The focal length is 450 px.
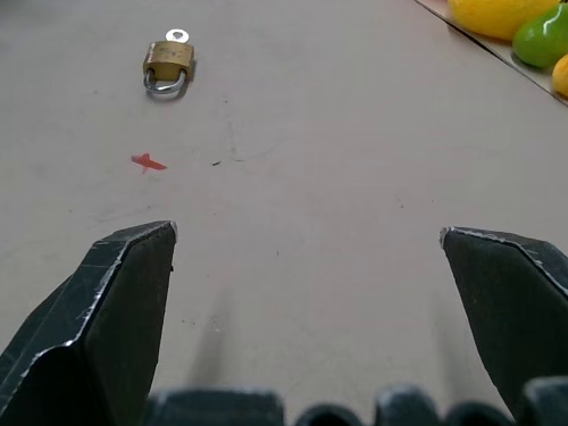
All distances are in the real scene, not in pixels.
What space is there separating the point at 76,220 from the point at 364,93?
6.18 inches

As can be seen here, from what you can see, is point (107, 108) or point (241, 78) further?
point (241, 78)

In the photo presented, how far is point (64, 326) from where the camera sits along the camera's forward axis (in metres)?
0.059

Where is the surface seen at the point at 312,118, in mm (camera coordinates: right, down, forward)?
(14, -46, 221)

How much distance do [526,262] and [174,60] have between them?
0.665 feet

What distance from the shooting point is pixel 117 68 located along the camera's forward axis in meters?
0.239

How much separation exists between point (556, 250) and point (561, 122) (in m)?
0.198

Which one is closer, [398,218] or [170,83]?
[398,218]

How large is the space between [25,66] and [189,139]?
0.106m

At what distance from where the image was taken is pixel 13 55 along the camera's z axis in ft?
0.784

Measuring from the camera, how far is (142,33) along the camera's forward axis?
0.267m

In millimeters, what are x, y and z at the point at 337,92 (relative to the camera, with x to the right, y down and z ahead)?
(29, -64, 239)

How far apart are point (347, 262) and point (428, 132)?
0.095m

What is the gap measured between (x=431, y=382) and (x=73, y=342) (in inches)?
4.30

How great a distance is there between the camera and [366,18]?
1.008 ft

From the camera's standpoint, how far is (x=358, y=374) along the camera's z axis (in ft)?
0.439

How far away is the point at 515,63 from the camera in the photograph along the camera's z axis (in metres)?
0.273

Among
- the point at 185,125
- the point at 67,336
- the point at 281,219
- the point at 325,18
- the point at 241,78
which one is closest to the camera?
the point at 67,336

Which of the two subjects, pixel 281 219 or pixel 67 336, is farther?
pixel 281 219

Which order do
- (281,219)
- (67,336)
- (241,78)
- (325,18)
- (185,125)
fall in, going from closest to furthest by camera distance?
(67,336)
(281,219)
(185,125)
(241,78)
(325,18)

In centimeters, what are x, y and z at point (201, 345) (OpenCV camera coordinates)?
(-2.5, 4.0, 13.6)

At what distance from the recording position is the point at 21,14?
27.1cm

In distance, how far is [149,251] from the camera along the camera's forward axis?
8.6cm
